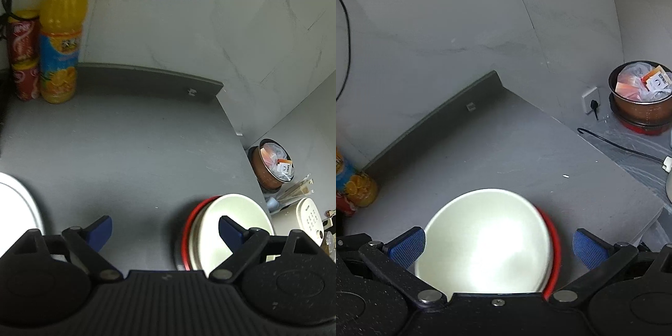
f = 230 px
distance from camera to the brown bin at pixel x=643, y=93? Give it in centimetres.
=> The brown bin at pixel x=643, y=93 sits about 53.7cm away.
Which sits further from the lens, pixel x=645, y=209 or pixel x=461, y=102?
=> Pixel x=461, y=102, by depth.
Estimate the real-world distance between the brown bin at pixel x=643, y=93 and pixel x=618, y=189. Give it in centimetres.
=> roughly 41.1cm
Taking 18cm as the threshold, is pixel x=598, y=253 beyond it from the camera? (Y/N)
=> N
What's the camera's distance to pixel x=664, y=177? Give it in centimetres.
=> Estimated at 49.4cm.
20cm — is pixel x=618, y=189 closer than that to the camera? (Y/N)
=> N
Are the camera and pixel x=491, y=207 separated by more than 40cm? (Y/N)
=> N
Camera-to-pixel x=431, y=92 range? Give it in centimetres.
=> Somewhere near 52.6cm.
